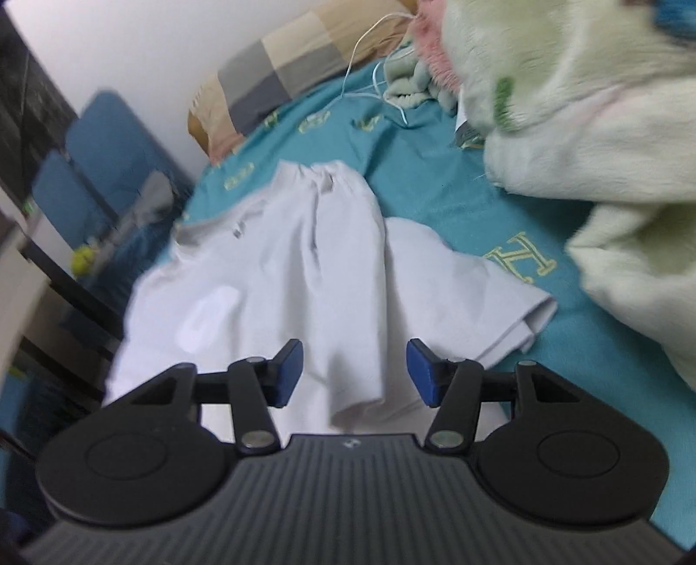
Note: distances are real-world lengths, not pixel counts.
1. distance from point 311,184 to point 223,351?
~21.6 centimeters.
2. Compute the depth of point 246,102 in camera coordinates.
~74.5 centimeters.
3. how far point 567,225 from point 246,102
~81.2 centimeters.
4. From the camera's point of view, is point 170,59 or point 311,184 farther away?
Point 170,59.
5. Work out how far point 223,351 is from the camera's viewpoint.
~25.6 centimeters.
